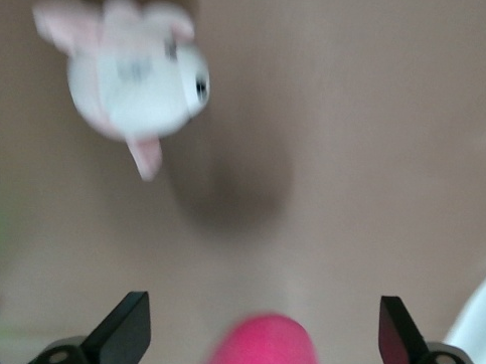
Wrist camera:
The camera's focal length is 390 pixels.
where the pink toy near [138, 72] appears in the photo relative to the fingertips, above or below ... above
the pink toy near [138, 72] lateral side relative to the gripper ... left
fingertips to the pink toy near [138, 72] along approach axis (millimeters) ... 196
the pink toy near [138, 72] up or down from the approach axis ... up
